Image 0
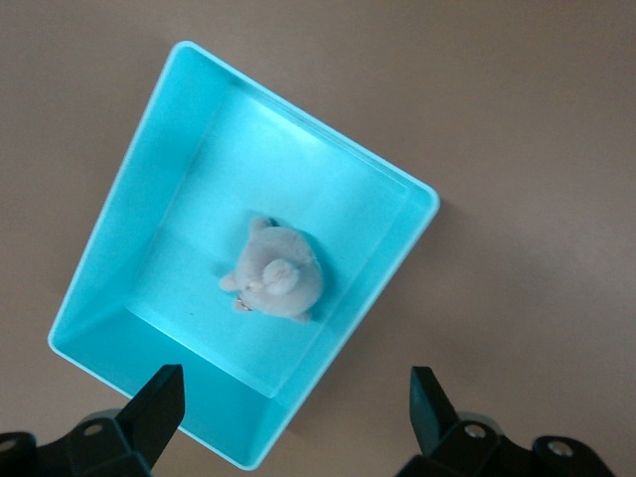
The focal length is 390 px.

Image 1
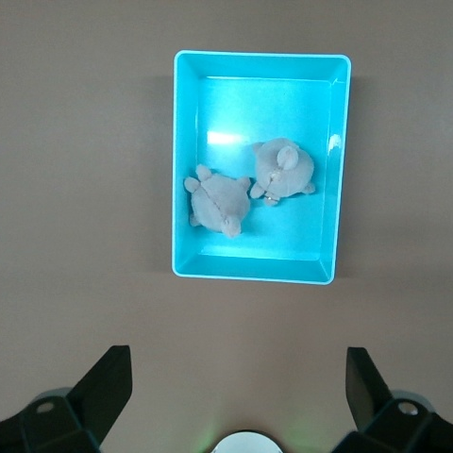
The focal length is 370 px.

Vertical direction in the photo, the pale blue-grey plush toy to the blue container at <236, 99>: up.
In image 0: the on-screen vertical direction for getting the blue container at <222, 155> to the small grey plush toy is down
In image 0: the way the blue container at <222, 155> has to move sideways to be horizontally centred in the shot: right.
